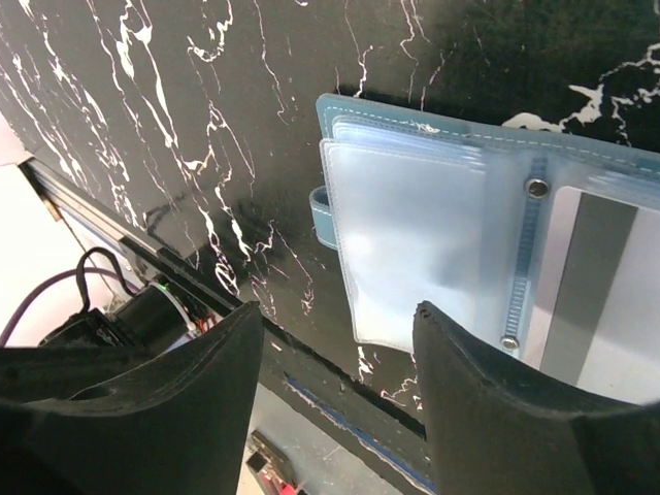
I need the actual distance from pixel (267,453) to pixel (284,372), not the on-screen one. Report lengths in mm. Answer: 358 mm
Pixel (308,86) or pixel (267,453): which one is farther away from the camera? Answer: pixel (267,453)
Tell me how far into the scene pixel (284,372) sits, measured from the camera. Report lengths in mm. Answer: 407 mm
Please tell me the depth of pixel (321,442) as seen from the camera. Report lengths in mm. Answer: 466 mm
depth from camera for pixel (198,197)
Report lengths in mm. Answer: 293 mm
